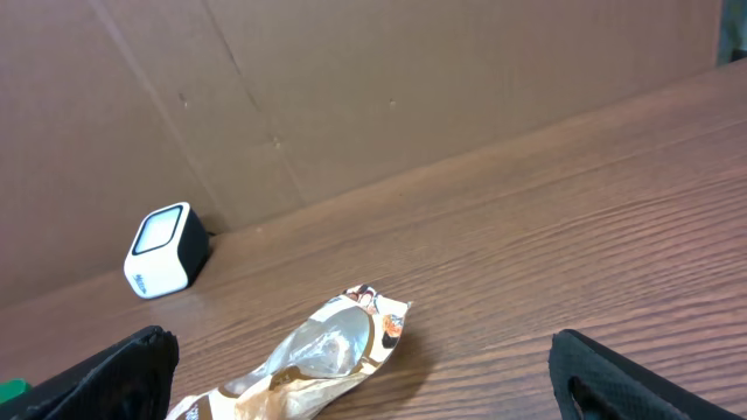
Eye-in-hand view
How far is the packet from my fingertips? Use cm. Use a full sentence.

The gap between the jaw tips and the packet is about 19.0 centimetres.

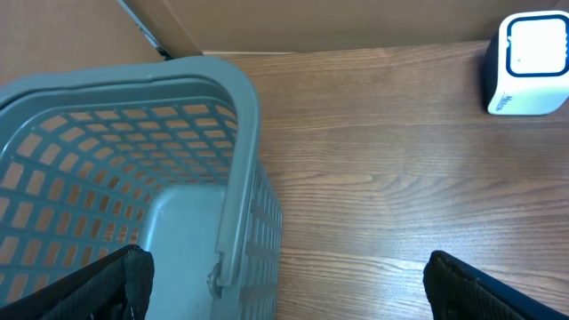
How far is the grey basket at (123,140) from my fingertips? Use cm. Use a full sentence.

The gap between the jaw tips and the grey basket is about 33.6 centimetres.

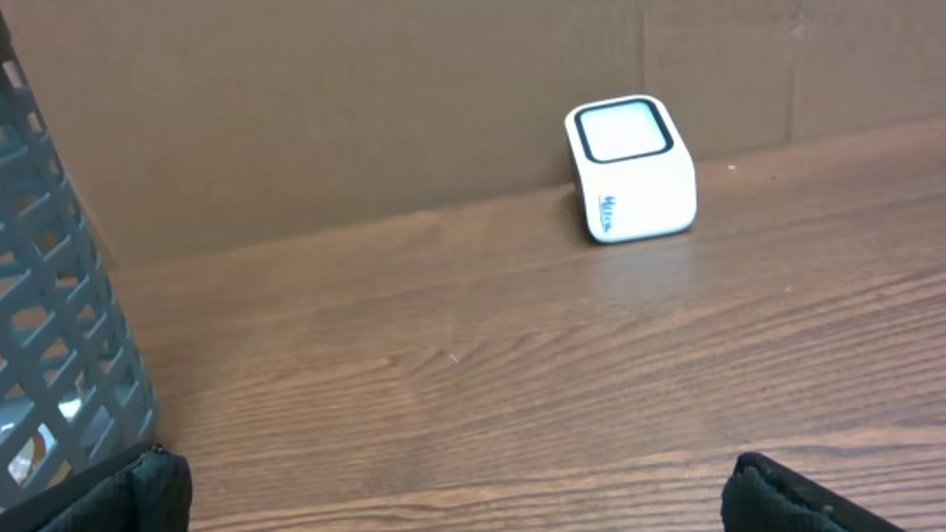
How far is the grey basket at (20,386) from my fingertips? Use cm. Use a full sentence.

The gap between the jaw tips and the grey basket is about 23.3 centimetres.

